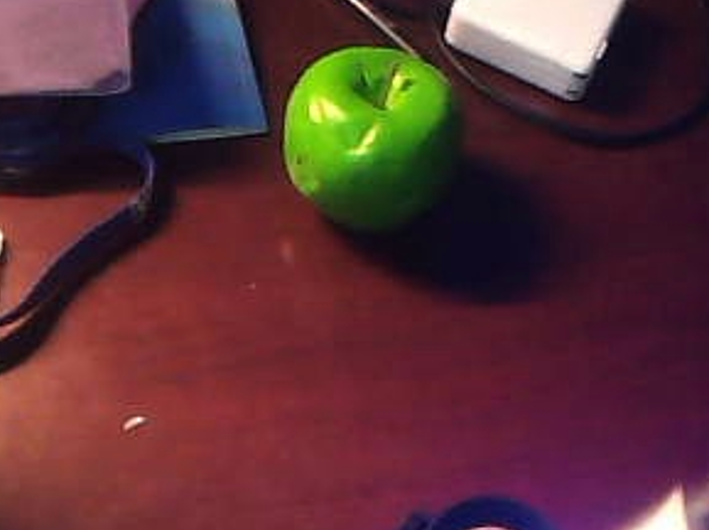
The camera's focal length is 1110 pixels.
Q1. If you stretched a string from pixel (393, 222) straight to pixel (33, 413), how long would it be (centimeters)? Format: JSON
A1. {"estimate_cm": 17.2}

Q2. Could you tell me how far apart pixel (52, 430) and pixel (401, 455) really are (centimeters)? Format: JSON
A2. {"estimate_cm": 14.1}

Q3. Using depth, how far is pixel (401, 342) from pixel (386, 523) (centimeters)? Format: JSON
A3. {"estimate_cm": 8.5}

